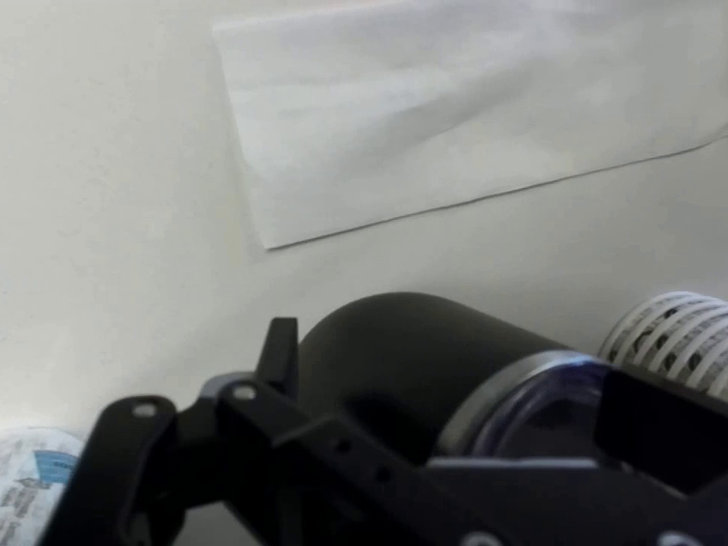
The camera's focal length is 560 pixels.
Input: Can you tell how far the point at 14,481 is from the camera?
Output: Roughly 16.3 centimetres from the viewpoint.
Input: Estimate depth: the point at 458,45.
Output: The camera is 21.8 centimetres from the point at 458,45.
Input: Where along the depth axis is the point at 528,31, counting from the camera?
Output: Approximately 22.5 centimetres.
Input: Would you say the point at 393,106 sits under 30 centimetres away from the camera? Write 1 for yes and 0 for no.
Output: 1
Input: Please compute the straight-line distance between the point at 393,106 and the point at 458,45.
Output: Around 3.4 centimetres.
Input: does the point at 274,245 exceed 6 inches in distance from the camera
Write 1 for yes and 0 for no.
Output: 1
